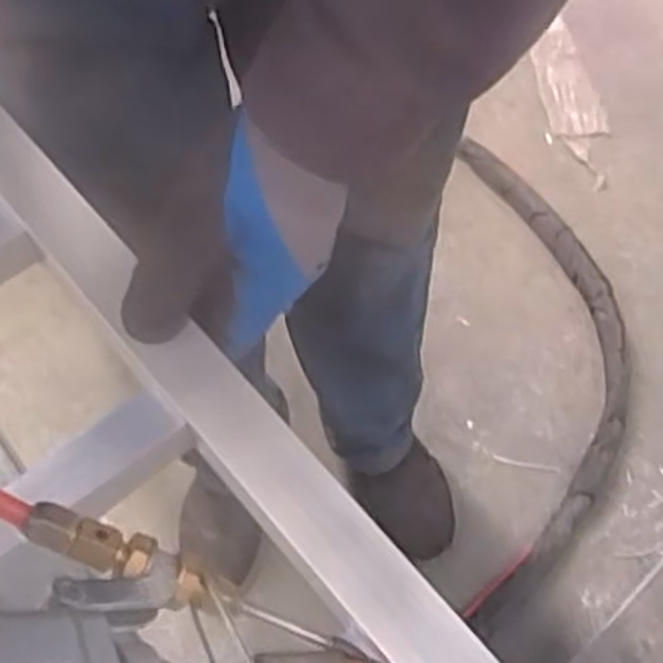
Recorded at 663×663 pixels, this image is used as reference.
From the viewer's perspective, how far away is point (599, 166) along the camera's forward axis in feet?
4.710

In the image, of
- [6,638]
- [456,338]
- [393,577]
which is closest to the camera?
[6,638]

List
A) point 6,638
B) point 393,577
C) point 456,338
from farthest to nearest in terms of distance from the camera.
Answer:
point 456,338 → point 393,577 → point 6,638

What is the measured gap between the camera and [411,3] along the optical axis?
336 millimetres

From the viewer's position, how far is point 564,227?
135.4cm

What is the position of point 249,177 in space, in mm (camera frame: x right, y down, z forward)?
(-33, -64, 377)

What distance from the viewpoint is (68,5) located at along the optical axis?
0.530 meters

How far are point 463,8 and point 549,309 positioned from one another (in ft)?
3.265

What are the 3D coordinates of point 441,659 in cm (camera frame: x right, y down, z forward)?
(4.1, 12.1, 32.9)

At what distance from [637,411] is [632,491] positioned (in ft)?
0.387

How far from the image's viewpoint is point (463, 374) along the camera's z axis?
4.096 ft

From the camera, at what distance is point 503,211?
1366mm

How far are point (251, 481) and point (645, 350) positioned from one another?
1028 millimetres

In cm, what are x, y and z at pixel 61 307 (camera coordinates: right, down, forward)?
(-36.8, -3.2, 127.5)

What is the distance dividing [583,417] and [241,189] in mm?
923

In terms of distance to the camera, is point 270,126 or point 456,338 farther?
point 456,338

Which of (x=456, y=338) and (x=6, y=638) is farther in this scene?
(x=456, y=338)

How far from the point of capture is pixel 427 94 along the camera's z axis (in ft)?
1.186

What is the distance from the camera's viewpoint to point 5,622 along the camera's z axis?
237 millimetres

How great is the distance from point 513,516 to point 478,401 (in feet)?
0.563

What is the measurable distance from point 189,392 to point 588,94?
128.3cm

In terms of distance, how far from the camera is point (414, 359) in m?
1.046
